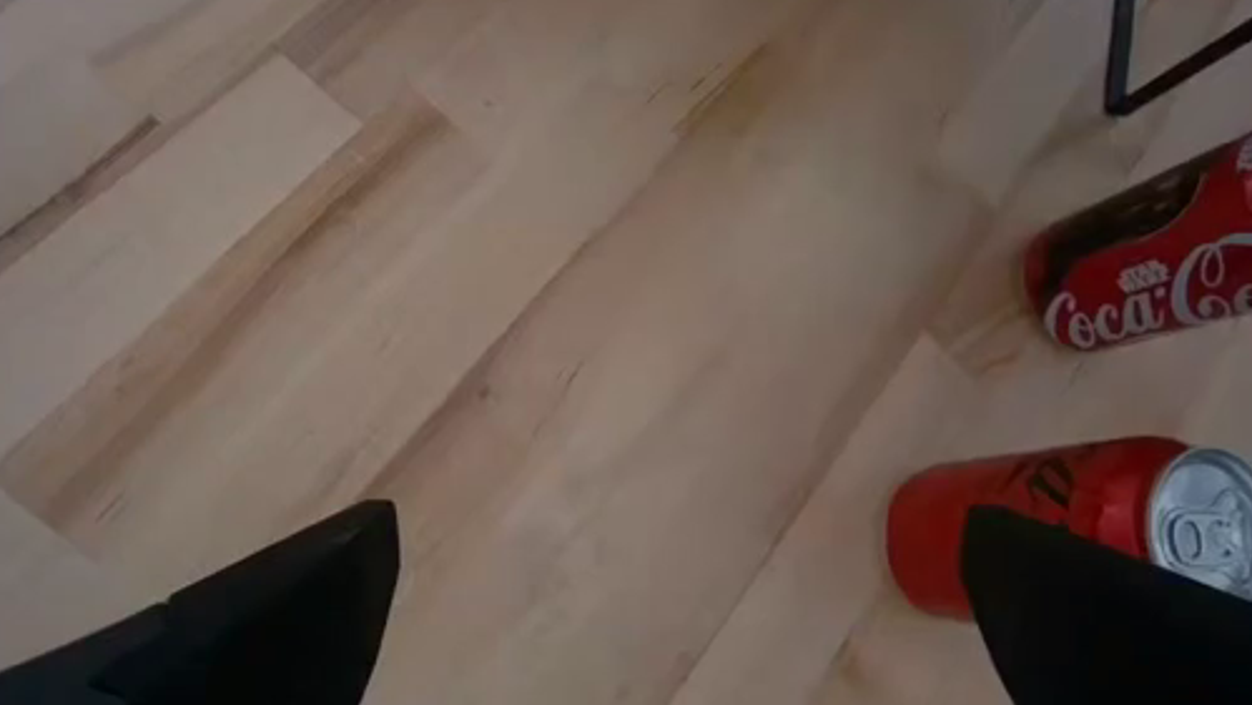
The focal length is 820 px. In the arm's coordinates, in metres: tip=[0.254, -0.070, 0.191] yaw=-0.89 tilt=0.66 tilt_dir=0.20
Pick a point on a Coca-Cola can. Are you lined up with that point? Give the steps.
Coca-Cola can: pixel (1240, 234)
Going straight down, the gripper lands at: (460, 571)
Gap right in the image ~ 0.253 m
Gap up in the image ~ 0.113 m
Image right, in the arm's axes = (cos(yaw), sin(yaw)) = (cos(-0.89), sin(-0.89)) = (0.629, -0.777)
Image up, in the arm's axes = (-sin(yaw), cos(yaw)) = (0.777, 0.629)
Move = gap right * image right + gap up * image up = 0.253 * (0.629, -0.777) + 0.113 * (0.777, 0.629) = (0.247, -0.126) m
New position = tip + move = (0.254, -0.070) + (0.247, -0.126) = (0.501, -0.196) m
Length of the move = sqrt(0.247**2 + (-0.126)**2) = 0.277 m
Lined up (within 0.02 m)? 0.277 >= 0.02, so no
